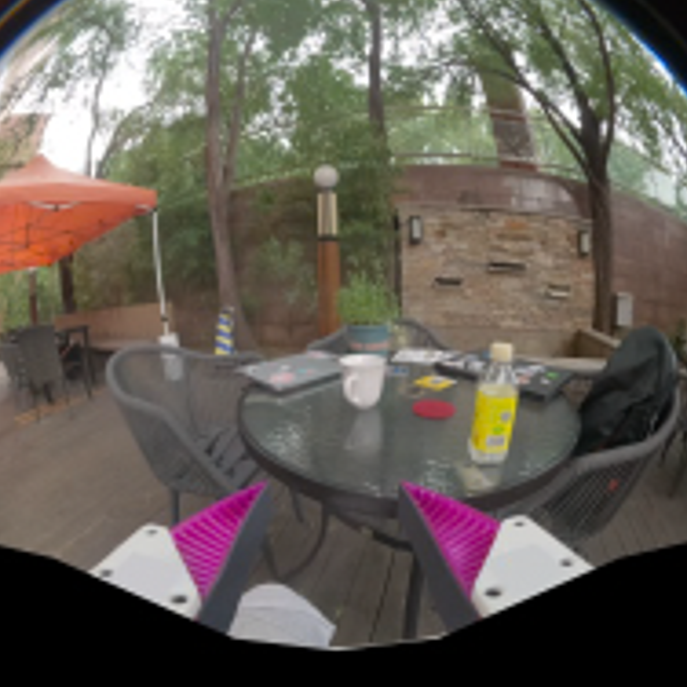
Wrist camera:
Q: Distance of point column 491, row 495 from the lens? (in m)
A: 0.35 m.
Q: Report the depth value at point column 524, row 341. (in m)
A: 3.50 m.
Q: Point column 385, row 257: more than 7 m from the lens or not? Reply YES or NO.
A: NO.
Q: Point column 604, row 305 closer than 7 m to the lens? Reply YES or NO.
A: YES.
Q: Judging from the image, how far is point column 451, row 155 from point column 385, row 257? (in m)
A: 1.57 m.
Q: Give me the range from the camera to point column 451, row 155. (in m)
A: 3.11 m.
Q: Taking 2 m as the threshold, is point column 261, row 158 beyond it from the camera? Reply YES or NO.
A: YES.
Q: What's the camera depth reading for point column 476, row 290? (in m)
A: 3.45 m.
